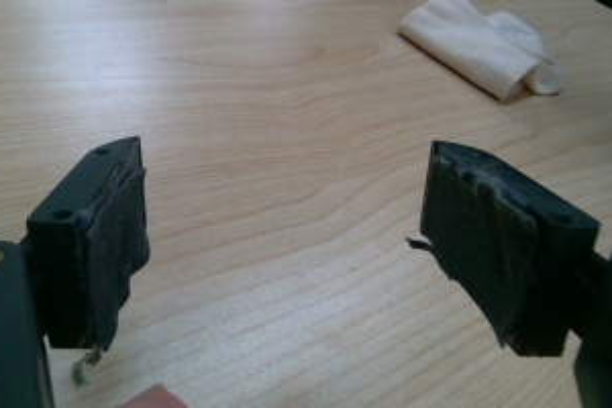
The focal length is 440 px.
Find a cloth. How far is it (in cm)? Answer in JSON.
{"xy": [488, 45], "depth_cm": 27.0}
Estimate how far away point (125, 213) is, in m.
0.086
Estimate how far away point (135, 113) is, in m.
0.182
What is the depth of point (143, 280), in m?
0.131
